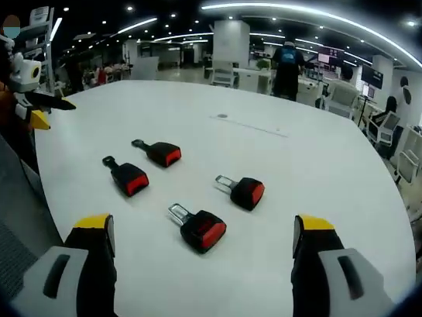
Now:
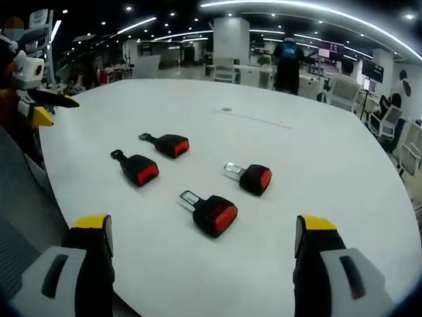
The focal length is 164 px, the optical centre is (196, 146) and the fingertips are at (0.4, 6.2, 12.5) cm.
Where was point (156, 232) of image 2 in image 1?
[144, 246]
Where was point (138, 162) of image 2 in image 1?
[128, 171]
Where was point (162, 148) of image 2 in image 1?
[154, 156]
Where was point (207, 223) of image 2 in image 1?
[194, 239]
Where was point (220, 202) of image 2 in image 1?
[208, 218]
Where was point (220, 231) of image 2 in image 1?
[207, 247]
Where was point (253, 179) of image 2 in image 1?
[245, 193]
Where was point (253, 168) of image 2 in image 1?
[245, 182]
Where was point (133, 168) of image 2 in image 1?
[123, 178]
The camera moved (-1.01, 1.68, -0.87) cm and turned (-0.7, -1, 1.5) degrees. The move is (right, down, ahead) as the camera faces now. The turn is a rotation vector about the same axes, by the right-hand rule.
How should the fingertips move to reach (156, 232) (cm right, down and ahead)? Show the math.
Match in image 1: (144, 246)
Lens distortion: too large to triangulate
Depth: about 20.1 cm
Right of the camera: about -5.6 cm
Down from the camera: about 12.0 cm
From the fingertips = (right, down, depth) - fingertips = (-5.6, 12.0, 20.1) - (0.4, 6.2, 12.5) = (-6.0, 5.8, 7.6) cm
Between the fingers? no
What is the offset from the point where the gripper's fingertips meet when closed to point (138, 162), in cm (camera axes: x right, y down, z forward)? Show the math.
Match in image 1: (128, 171)
Lens distortion: small
Without the rotation = (128, 171) rotated by (0.7, 1, -1.5) degrees = (132, 171)
Shift in y = 171 - 162 = 9 px, too small to triangulate
Depth: about 29.8 cm
Right of the camera: about -11.2 cm
Down from the camera: about 3.0 cm
From the fingertips = (right, down, depth) - fingertips = (-11.2, 3.0, 29.8) - (0.4, 6.2, 12.5) = (-11.6, -3.2, 17.3) cm
Between the fingers? no
